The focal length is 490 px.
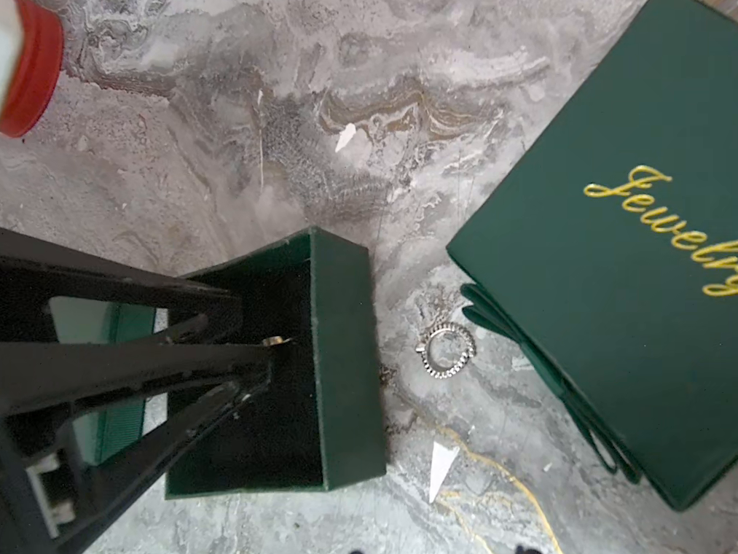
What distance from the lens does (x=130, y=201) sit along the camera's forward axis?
0.308m

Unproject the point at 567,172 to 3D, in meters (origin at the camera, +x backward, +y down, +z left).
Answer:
(-0.122, -0.026, -0.052)

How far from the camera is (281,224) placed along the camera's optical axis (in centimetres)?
23.2

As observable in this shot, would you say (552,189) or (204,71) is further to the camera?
(204,71)

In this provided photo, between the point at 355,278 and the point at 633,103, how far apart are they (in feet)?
0.355

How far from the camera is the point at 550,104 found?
16.5 centimetres

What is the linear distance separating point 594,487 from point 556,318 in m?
0.057

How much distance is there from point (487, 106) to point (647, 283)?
3.85 inches

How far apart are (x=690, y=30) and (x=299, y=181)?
0.531ft

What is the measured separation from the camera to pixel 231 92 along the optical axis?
0.885 feet

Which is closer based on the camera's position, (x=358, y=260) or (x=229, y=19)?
(x=358, y=260)

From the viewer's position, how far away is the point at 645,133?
0.367 feet

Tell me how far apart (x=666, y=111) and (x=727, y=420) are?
6.8 cm

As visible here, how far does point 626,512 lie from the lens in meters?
0.129

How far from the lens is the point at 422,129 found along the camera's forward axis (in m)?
0.195

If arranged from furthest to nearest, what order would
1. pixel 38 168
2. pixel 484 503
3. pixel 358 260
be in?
1. pixel 38 168
2. pixel 358 260
3. pixel 484 503

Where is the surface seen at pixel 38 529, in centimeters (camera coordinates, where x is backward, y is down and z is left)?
(-13.1, 5.8, 7.9)

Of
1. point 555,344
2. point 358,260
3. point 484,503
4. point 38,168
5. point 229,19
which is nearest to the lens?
point 555,344

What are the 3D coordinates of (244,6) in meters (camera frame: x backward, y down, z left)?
(-0.276, -0.131, 0.062)

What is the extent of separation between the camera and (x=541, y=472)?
0.145 meters

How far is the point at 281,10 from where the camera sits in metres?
0.257

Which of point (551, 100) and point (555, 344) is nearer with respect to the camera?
point (555, 344)

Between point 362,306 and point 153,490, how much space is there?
148 millimetres
